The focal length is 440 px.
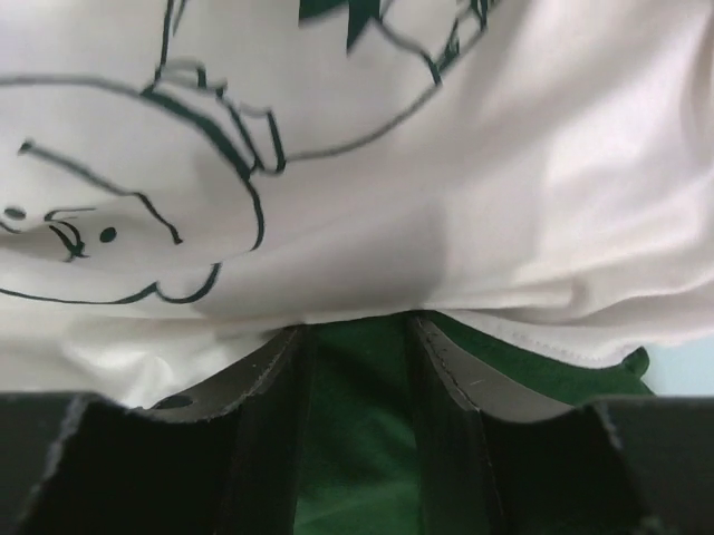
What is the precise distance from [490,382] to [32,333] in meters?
0.135

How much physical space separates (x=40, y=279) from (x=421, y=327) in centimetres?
11.0

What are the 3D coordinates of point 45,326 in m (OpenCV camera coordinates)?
(-0.097, 0.017, 0.132)

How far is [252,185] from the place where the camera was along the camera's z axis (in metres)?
0.120

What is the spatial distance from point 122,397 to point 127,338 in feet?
0.071

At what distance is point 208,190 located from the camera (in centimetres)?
12.0

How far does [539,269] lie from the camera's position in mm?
138

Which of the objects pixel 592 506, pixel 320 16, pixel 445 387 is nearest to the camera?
pixel 592 506

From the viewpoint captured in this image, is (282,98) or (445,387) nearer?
(445,387)

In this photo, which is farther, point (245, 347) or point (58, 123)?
point (245, 347)

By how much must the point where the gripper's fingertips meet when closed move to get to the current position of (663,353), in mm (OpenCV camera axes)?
(111, 13, 7)

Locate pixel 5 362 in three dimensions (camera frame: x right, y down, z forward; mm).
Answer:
(-110, 28, 133)

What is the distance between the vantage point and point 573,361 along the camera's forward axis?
0.488 feet

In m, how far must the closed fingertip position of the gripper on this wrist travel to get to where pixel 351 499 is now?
0.065

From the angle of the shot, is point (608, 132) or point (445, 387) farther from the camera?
point (608, 132)

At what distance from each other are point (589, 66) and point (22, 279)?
167 millimetres

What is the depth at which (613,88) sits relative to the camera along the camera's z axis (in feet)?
0.378

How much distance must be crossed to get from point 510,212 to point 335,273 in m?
0.054

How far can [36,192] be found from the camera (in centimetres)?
11.3

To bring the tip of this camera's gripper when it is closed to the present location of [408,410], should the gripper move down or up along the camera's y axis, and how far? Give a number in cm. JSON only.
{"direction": "down", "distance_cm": 3.2}

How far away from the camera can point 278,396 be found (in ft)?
0.289

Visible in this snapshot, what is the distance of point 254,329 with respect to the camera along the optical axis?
141 mm

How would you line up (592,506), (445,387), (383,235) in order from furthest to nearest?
(383,235) > (445,387) > (592,506)

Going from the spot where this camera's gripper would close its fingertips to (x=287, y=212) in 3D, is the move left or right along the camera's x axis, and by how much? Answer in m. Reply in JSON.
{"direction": "left", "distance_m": 0.020}

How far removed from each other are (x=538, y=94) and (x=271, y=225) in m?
0.081

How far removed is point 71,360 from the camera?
5.37 inches

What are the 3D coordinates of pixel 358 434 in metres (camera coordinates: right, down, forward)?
(-0.001, 0.057, 0.153)
